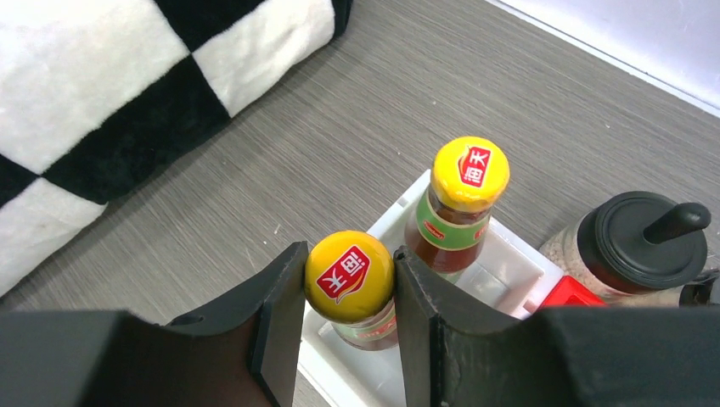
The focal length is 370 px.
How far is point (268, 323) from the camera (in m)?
0.082
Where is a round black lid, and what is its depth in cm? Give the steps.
Position in the image: (641, 236)
Edge pixels: (637, 293), (647, 192)
Size in the image = sqrt((647 - 637)^2 + (293 - 192)^2) = 101 px
Real size: about 6.2 cm
Distance = focal length * real size / size in the image = 370 * 6.2 / 101 = 22.7 cm
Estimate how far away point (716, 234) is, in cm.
31.8
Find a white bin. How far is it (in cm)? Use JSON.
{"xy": [511, 279], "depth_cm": 29.2}
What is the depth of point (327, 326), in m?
0.322
